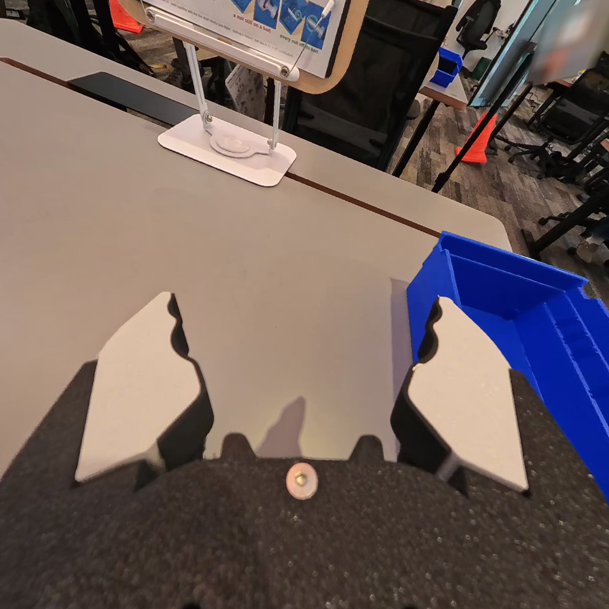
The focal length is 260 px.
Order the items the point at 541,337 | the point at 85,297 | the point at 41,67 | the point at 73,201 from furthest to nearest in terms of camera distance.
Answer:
the point at 41,67 → the point at 541,337 → the point at 73,201 → the point at 85,297

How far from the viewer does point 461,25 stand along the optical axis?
15.521 ft

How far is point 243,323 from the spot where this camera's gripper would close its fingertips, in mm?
171

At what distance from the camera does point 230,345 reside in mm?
278

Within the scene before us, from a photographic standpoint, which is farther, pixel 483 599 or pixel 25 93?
pixel 25 93

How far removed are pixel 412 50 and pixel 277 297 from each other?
3.327ft

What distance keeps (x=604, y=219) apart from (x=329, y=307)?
2896 millimetres

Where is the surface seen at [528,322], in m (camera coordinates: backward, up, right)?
(-0.384, -0.027, 0.336)

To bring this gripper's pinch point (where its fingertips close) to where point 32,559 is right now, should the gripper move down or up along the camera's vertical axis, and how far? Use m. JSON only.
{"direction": "down", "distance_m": 0.051}

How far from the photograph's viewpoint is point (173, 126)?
49.2 centimetres

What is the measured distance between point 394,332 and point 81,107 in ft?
2.144

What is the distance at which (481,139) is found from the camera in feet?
8.723

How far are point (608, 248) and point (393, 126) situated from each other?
264.1cm

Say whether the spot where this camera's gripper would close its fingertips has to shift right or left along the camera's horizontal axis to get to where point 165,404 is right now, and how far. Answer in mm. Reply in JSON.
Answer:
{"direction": "left", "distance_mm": 36}

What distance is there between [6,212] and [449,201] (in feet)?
2.490

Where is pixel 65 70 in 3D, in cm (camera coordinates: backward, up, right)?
(-50.6, 46.4, -47.4)

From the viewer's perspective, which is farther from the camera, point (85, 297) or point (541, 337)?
point (541, 337)

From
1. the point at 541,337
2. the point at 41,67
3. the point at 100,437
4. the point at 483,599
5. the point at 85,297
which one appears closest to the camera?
the point at 483,599

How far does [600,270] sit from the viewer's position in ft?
7.173

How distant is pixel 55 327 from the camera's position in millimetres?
246

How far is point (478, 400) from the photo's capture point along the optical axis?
0.069 m

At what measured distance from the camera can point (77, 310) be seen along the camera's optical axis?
259mm

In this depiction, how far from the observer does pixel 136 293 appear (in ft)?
0.935

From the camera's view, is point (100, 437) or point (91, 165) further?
point (91, 165)

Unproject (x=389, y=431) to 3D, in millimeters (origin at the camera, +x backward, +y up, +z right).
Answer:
(-267, -133, 89)

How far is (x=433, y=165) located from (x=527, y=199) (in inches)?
42.16

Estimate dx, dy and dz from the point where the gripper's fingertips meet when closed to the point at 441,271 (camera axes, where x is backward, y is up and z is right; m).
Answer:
(-0.153, 0.029, 0.159)
